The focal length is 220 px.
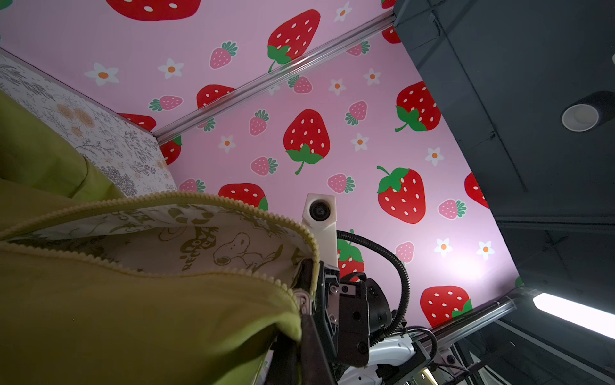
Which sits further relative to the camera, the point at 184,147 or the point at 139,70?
the point at 184,147

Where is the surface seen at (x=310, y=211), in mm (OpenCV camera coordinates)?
(12, 9, 222)

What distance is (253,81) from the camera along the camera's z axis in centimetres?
73.5

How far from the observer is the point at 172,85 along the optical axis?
0.598m

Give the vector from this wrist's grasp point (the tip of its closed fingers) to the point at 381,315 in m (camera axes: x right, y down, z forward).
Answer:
(0.104, 0.080, 0.171)

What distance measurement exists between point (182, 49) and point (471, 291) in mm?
1082

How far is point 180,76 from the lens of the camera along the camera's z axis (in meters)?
0.584

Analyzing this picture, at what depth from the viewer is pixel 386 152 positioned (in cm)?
73.6

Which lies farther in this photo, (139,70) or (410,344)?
(139,70)

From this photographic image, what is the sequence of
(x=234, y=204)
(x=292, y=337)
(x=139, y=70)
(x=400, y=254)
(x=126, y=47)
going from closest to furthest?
(x=292, y=337), (x=234, y=204), (x=126, y=47), (x=139, y=70), (x=400, y=254)

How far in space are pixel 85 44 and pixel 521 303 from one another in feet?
4.273

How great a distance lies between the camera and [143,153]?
596 millimetres

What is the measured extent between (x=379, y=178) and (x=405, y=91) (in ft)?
0.989

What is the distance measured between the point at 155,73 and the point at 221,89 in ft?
0.647

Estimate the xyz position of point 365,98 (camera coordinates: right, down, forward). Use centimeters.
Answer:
(23.4, -33.9, 74.7)

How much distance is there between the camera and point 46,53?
39.7 cm

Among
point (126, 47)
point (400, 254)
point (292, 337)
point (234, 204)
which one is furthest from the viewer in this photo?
point (400, 254)

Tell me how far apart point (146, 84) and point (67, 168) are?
371 mm

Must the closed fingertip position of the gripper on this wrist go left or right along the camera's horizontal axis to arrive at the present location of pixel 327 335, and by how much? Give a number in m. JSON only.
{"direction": "right", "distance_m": 0.023}

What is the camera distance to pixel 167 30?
1.531 ft

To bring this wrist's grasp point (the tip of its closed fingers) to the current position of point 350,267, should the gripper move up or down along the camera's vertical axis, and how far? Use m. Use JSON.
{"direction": "down", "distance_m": 0.155}

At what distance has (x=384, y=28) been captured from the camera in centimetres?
76.0

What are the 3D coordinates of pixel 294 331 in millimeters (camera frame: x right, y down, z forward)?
(-1, 43, 76)

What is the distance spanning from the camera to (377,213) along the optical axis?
729 mm

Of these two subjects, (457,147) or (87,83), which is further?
(457,147)

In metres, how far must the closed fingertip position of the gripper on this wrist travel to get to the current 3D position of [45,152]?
0.374

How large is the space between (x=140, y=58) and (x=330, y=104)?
0.538 m
